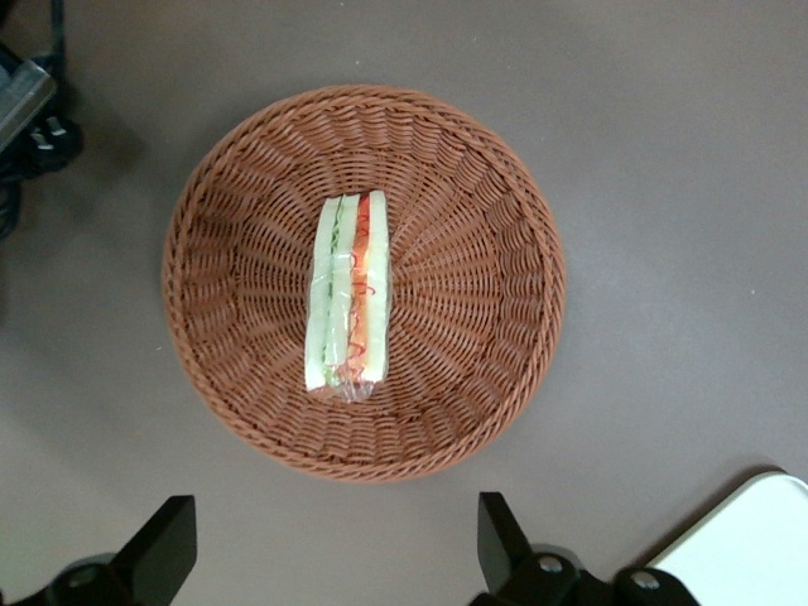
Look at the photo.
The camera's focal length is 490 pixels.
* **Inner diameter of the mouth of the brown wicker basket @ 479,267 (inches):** 10.7
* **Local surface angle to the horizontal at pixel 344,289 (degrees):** 39
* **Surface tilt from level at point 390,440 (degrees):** 60
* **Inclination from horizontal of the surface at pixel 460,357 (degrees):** 7
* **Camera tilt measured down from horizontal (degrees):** 79
